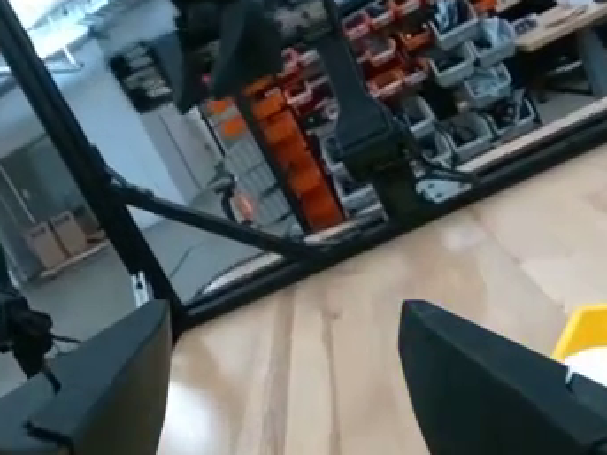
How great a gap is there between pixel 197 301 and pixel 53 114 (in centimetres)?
33.5

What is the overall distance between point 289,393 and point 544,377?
0.475 meters

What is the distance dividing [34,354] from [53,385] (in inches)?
34.92

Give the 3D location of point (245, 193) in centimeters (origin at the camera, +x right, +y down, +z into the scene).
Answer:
(-32.4, -18.2, 309.4)

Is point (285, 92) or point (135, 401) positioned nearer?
point (135, 401)

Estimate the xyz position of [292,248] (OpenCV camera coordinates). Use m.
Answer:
(-0.017, 0.029, 0.796)

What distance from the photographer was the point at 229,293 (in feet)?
2.708

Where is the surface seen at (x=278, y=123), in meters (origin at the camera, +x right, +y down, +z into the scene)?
(-0.124, -0.493, 2.714)

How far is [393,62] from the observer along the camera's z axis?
92.67 inches

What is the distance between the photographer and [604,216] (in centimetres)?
57.0

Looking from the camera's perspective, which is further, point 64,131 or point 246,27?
point 64,131

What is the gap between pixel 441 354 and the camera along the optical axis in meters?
0.091

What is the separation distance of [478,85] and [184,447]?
6.766 ft

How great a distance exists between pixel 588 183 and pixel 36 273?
4.837 meters

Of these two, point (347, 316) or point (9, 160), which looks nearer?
point (347, 316)

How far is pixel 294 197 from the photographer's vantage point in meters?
2.794

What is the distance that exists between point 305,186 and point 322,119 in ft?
1.065

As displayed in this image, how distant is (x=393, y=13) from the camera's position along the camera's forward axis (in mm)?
2295

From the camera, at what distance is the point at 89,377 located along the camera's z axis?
69 millimetres

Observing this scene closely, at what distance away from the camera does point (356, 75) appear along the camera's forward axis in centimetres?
73.2

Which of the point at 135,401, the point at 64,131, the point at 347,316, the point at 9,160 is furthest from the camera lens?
the point at 9,160

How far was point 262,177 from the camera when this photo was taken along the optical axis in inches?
115.61

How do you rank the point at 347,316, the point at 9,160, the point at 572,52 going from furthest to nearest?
the point at 9,160
the point at 572,52
the point at 347,316
